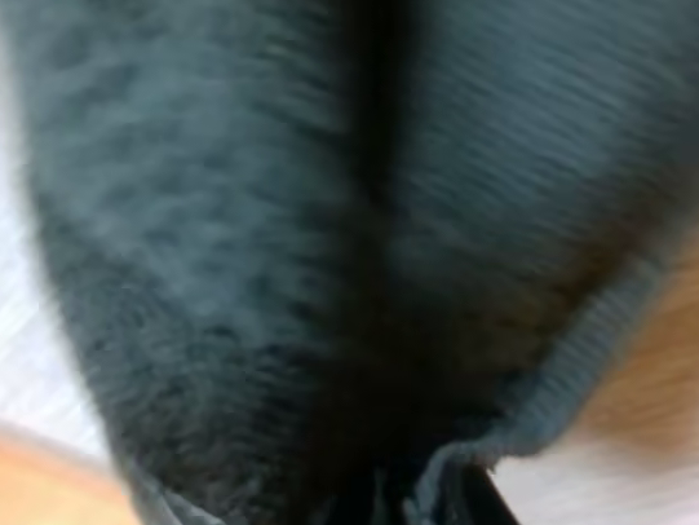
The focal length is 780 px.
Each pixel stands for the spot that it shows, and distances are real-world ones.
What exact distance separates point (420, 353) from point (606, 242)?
38 mm

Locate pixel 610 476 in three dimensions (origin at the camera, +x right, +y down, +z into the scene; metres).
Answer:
(0.056, 0.046, 0.166)

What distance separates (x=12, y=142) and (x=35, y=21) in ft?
0.085

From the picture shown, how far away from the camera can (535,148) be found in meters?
0.130

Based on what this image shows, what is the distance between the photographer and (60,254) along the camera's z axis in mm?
169

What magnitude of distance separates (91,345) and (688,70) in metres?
0.126

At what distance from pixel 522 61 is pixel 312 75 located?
0.035 meters

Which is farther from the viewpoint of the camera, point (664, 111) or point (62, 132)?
point (62, 132)

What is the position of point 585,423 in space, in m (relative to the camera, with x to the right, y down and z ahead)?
(0.045, 0.031, 0.150)

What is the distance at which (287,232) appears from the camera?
0.475ft

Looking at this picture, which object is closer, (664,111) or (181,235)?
(664,111)

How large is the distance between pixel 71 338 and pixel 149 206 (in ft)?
0.118

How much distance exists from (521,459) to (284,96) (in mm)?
87

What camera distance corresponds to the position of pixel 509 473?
0.174m

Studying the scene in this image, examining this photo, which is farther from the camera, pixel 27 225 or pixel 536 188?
pixel 27 225

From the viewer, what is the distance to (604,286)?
0.441 ft

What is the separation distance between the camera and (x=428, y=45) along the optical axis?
0.424 feet

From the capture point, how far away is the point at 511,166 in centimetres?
13.1

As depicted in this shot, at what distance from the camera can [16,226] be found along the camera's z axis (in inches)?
6.76

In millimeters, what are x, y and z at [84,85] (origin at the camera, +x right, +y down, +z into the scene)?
(-50, -34, 154)

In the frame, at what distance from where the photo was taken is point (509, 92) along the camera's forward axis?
0.128 meters
